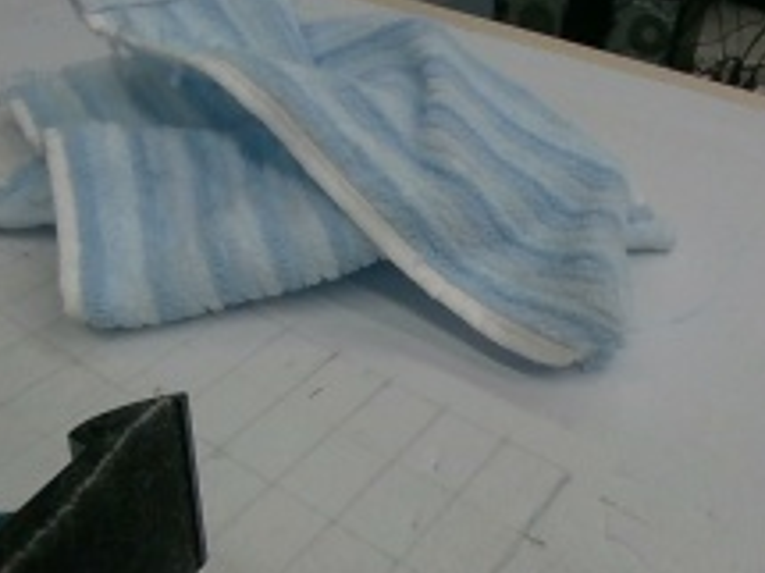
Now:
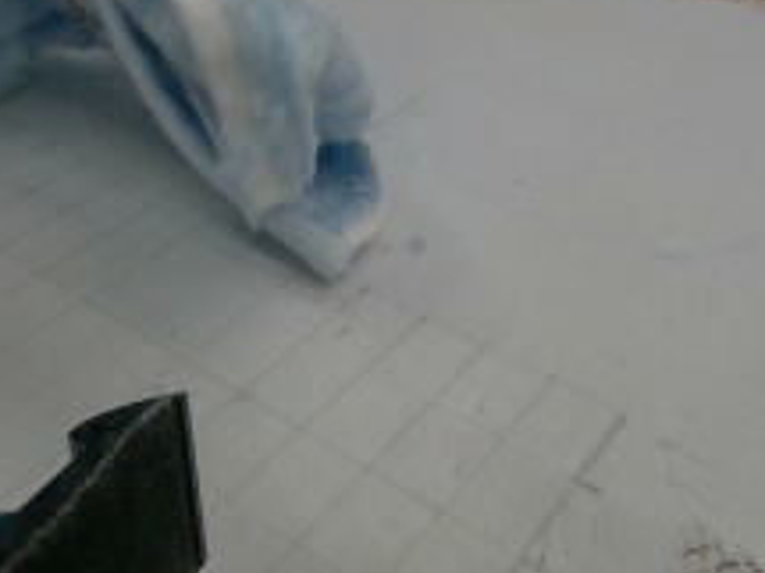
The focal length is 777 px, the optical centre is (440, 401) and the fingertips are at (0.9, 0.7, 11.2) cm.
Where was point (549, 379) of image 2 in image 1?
[502, 440]
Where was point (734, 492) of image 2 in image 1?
[666, 546]
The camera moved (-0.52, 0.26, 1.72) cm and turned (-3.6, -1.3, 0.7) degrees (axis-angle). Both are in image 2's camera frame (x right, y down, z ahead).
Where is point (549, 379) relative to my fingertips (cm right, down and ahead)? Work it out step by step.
Match in image 1: (502, 440)
Lens distortion: small
Corrected for the turn = (502, 440) rotated by (3.6, 1.3, -0.7) degrees = (520, 390)
Shift in x = 520 - 549 = -29 px
Pixels from centre = 520 - 440 = 80 px
Depth = (focal length × move right - pixels from centre × move ahead) / shift = (777 × (-0.52) - 80 × 1.72) / (-29) = (-404.04 - 137.6) / (-29) = -541.64 / (-29) = 18.7 cm
Right of the camera = (x - centre x) × depth / focal length = (549 - 440) × 18.7 / 777 = 2.6 cm
Down from the camera = (y - centre y) × depth / focal length = (379 - 401) × 18.7 / 777 = -0.5 cm
Offset = (right, down, depth) - fingertips = (2.6, -0.5, 18.7) - (0.9, 0.7, 11.2) = (1.7, -1.2, 7.5) cm
Would the fingertips close on that exact spot? no
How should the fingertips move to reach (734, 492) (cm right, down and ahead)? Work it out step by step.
Match in image 1: (666, 546)
Lens distortion: small
Corrected for the turn = (666, 546) rotated by (3.6, 1.3, -0.7) degrees = (684, 494)
Shift in x = 684 - 734 = -50 px
Pixels from centre = 684 - 440 = 244 px
Depth = (focal length × move right - pixels from centre × move ahead) / shift = (777 × (-0.52) - 244 × 1.72) / (-50) = (-404.04 - 419.68) / (-50) = -823.72 / (-50) = 16.5 cm
Right of the camera = (x - centre x) × depth / focal length = (734 - 440) × 16.5 / 777 = 6.2 cm
Down from the camera = (y - centre y) × depth / focal length = (492 - 401) × 16.5 / 777 = 1.9 cm
Offset = (right, down, depth) - fingertips = (6.2, 1.9, 16.5) - (0.9, 0.7, 11.2) = (5.3, 1.2, 5.3) cm
Would the fingertips close on that exact spot? no
